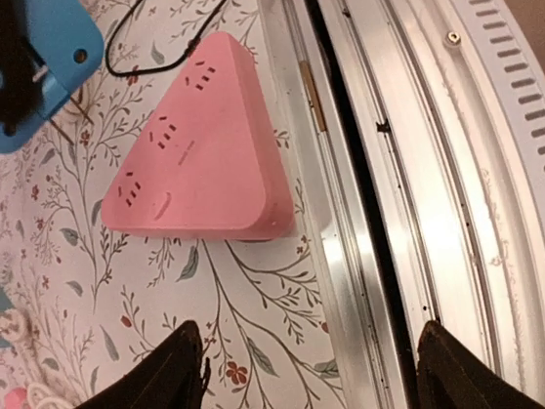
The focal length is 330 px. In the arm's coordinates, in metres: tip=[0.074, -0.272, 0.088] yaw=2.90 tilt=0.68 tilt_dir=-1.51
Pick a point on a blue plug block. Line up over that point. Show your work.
Blue plug block: at (60, 30)
Spot straight below the gripper: (348, 296)
Error right in the picture ≈ -0.086 m
Error up in the picture ≈ 0.100 m
Picture right, in the arm's axes = (cos(yaw), sin(yaw)) = (cos(2.90), sin(2.90)) = (-0.971, 0.239)
Picture up, in the arm's axes = (-sin(yaw), cos(yaw)) = (-0.239, -0.971)
Move = error right · picture right + error up · picture up = -0.086 · (-0.971, 0.239) + 0.100 · (-0.239, -0.971) = (0.060, -0.118) m
New position = tip + move = (0.074, -0.272) + (0.060, -0.118) = (0.134, -0.390) m
Length of the move = √(0.060² + (-0.118)²) = 0.132 m
Lined up before moving (within 0.02 m)? 0.132 ≥ 0.02, so no
